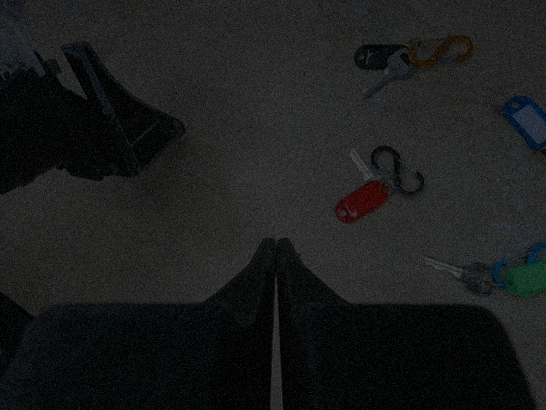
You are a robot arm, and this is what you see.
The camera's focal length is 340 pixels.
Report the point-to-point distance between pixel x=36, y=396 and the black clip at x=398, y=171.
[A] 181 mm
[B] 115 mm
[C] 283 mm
[C] 283 mm
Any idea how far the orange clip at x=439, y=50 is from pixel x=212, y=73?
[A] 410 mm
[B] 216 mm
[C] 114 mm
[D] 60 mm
[B] 216 mm
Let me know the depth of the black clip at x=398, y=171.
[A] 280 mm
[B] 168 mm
[A] 280 mm
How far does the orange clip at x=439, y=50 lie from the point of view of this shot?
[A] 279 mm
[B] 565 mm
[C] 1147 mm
[A] 279 mm
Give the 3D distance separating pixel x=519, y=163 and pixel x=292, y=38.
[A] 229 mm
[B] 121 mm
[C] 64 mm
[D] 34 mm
[A] 229 mm
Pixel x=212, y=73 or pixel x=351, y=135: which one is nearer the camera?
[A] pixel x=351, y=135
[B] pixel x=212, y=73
[A] pixel x=351, y=135
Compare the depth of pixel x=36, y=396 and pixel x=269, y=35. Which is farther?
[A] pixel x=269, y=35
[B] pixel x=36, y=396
[A] pixel x=269, y=35
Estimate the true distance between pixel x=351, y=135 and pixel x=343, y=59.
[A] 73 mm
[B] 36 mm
[A] 73 mm
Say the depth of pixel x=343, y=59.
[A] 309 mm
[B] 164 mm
[A] 309 mm
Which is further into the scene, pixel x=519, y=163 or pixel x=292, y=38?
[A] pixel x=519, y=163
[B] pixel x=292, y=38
[B] pixel x=292, y=38
